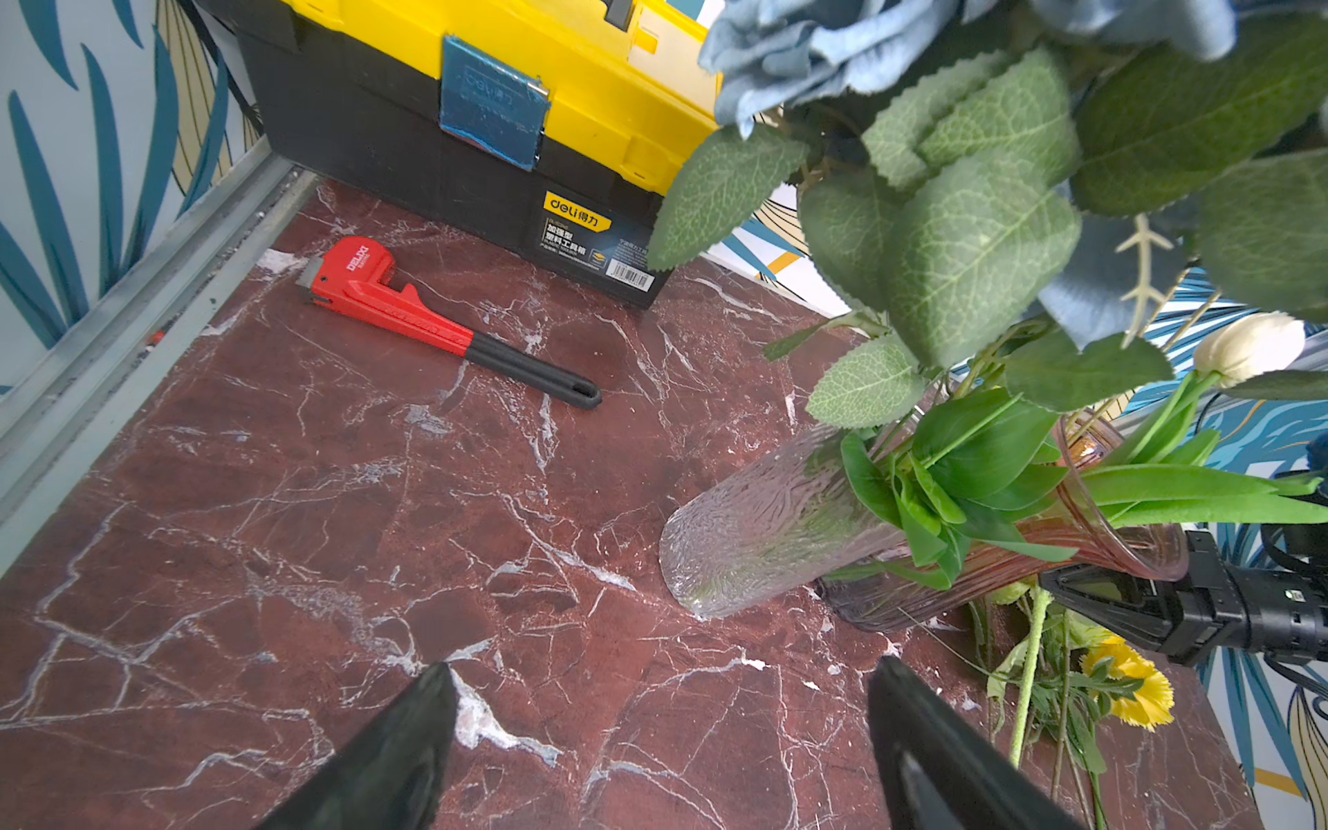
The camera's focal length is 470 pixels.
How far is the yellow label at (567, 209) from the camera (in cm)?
36.9
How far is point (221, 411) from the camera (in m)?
0.28
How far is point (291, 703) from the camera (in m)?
0.24
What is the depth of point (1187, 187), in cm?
9.5
